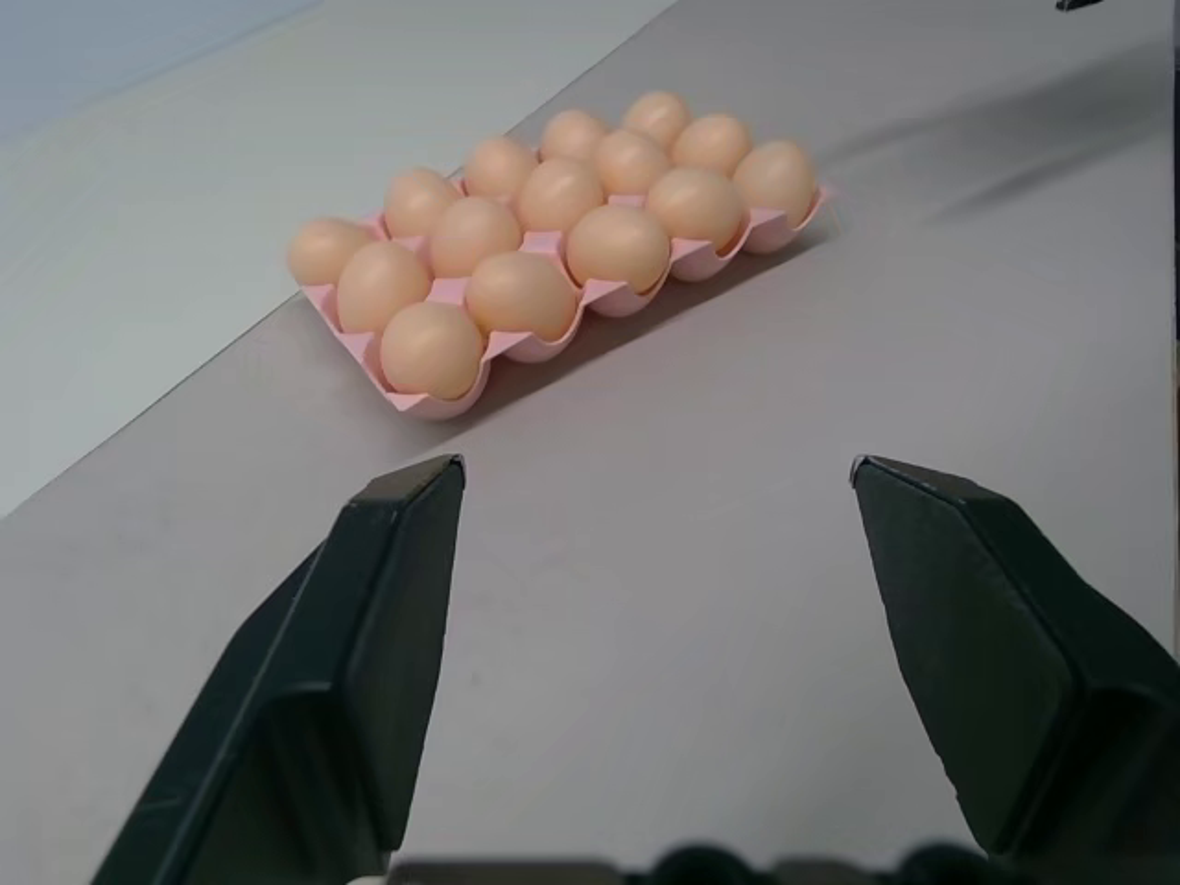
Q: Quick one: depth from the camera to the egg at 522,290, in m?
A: 0.276 m.
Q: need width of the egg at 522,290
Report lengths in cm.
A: Probably around 4.3 cm.
